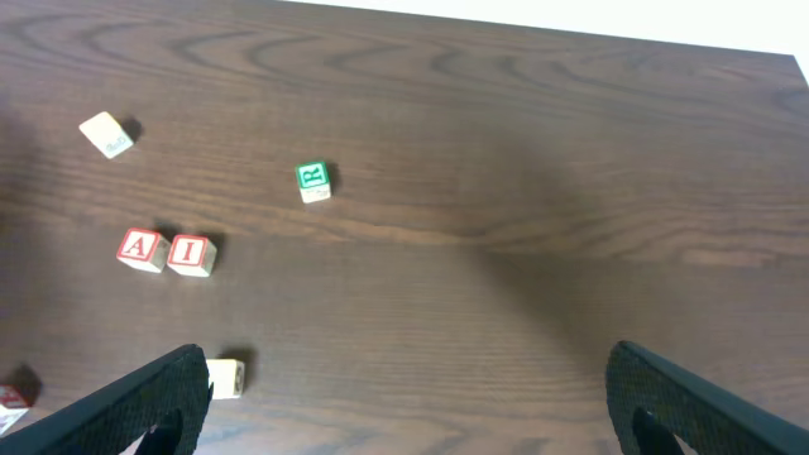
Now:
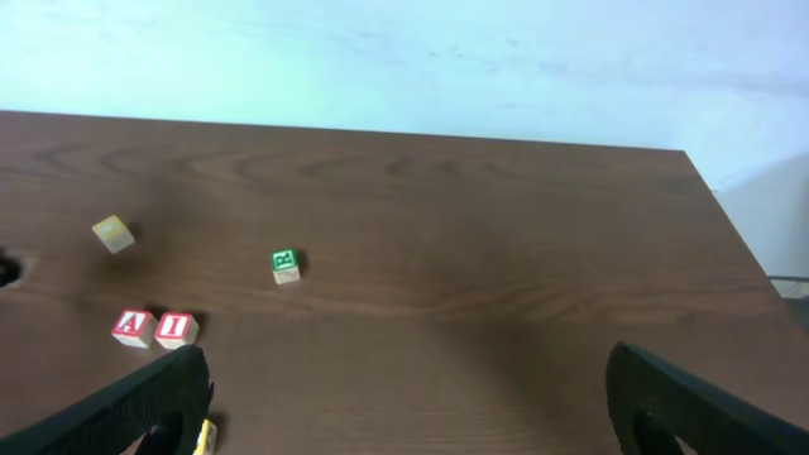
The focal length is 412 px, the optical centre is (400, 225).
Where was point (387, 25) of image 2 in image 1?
out of view
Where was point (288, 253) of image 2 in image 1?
[318, 168]
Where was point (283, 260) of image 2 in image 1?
[312, 176]
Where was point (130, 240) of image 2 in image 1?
[128, 143]
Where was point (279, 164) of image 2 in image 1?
[301, 52]
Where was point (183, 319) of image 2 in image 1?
[199, 243]
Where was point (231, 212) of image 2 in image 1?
[246, 112]
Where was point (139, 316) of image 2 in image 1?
[148, 238]
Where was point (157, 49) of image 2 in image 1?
out of view
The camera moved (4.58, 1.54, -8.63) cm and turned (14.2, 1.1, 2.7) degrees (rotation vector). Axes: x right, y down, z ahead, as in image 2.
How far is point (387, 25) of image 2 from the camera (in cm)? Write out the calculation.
Same point in image 1: out of view, so can't triangulate
Depth: about 60.7 cm
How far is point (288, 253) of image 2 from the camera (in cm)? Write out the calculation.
Same point in image 1: (318, 168)
Lens distortion: small
Without the rotation = (318, 168) rotated by (-14.2, -1.1, -2.7) degrees = (310, 275)
Shift in x = 310 - 288 = 22 px
Pixels from centre = 310 - 400 = -90 px
Depth = (focal length * move right - pixels from centre * move ahead) / shift = (412 * 4.58 - (-90) * (-8.63)) / 22 = (1886.96 - 776.7) / 22 = 1110.26 / 22 = 50.5 cm
